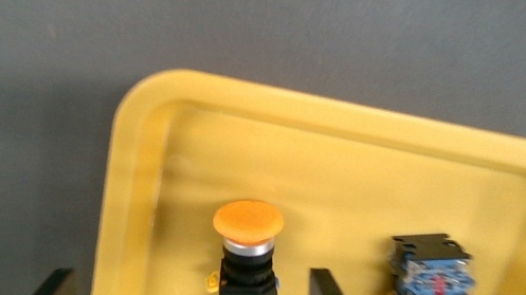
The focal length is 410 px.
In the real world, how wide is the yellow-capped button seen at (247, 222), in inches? roughly 1.5 in
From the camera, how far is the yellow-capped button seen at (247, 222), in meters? roughly 0.223 m
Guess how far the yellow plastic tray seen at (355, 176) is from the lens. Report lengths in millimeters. roughly 240 mm
